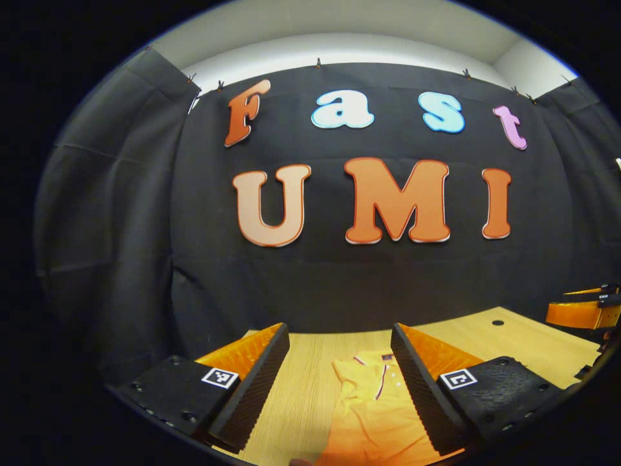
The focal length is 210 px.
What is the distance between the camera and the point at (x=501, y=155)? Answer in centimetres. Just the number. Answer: 54.8
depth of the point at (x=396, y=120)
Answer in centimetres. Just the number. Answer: 63.7
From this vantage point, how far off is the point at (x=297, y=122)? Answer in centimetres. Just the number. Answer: 70.9
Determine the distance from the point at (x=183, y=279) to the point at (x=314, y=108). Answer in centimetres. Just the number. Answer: 91.5
